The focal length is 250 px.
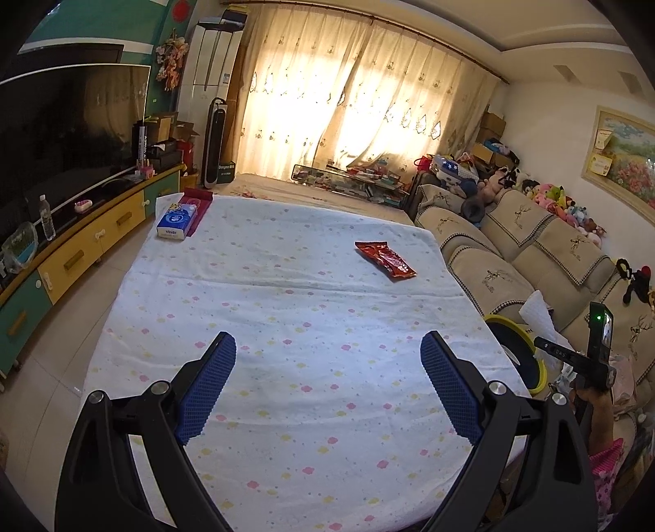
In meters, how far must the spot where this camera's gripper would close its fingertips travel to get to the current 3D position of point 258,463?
0.15

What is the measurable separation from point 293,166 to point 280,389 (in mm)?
2824

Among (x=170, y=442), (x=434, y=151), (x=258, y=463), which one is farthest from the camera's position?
(x=434, y=151)

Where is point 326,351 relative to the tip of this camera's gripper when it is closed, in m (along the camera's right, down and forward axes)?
(0.002, 0.062, 0.155)

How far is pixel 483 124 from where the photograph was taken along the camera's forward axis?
231.6 centimetres

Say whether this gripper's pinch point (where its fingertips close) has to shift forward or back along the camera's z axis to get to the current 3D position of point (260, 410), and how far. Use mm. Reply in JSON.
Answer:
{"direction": "forward", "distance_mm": 76}

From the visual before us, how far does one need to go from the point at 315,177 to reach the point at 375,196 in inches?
27.31

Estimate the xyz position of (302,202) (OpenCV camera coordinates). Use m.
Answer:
(-0.203, -0.589, 2.171)

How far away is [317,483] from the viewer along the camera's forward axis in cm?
15.9

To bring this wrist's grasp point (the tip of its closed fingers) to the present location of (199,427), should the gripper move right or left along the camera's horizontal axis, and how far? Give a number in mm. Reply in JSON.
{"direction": "left", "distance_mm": 44}

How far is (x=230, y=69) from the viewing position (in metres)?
1.85

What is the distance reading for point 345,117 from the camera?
2528 mm

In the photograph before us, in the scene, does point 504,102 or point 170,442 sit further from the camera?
point 504,102

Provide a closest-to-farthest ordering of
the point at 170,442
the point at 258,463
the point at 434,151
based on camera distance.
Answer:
the point at 170,442 → the point at 258,463 → the point at 434,151

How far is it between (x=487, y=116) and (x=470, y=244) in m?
2.07

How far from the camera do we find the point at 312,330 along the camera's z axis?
1.006ft

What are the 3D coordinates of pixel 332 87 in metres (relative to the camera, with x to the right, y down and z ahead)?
(0.078, -2.060, 2.318)

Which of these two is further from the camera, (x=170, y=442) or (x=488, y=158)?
(x=488, y=158)

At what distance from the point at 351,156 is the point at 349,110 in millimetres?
576

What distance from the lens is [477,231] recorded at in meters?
1.88

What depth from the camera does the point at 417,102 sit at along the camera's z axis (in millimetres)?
2340

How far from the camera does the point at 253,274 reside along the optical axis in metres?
0.36

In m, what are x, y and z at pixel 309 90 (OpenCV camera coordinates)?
(-0.187, -2.036, 2.333)

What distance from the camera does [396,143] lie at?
2660 mm

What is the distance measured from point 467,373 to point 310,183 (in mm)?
2752

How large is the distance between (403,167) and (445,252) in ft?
5.19

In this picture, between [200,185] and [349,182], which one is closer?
[200,185]
